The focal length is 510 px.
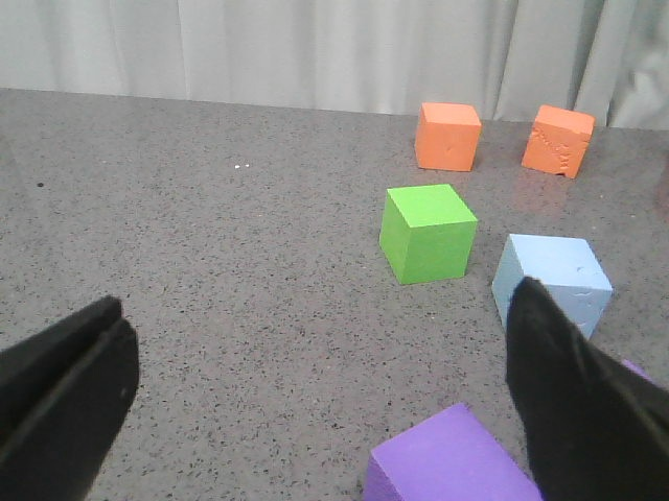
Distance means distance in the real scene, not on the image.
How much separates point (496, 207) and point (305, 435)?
1.095ft

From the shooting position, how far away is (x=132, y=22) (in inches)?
26.83

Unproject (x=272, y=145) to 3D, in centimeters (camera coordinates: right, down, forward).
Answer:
(-7.9, -10.2, 63.9)

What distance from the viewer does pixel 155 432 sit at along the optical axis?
0.319m

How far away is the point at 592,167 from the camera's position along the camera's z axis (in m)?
0.638

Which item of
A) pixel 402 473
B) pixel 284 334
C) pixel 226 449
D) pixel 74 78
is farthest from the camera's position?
pixel 74 78

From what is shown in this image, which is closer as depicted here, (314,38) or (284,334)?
(284,334)

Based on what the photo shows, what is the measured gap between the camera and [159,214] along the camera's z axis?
50.5 cm

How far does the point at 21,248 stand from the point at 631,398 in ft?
1.624

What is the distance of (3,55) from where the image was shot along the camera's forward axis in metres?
0.712

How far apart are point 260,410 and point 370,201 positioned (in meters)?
0.271

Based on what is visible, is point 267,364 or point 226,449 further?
point 267,364

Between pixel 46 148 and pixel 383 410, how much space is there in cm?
49.6

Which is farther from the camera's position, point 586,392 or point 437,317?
point 437,317

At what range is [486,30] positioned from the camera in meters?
0.673

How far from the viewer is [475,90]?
71.8cm

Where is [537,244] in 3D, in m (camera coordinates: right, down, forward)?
(0.157, 0.014, 0.400)

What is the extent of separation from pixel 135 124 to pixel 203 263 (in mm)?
304

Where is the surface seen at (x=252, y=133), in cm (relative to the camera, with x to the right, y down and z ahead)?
(-10.7, -12.2, 66.3)

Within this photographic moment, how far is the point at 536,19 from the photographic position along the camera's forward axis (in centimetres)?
64.9

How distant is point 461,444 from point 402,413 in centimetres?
8.4

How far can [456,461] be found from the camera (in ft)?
0.823

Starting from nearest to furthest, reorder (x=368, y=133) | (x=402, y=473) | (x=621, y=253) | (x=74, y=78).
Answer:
(x=402, y=473) → (x=621, y=253) → (x=368, y=133) → (x=74, y=78)
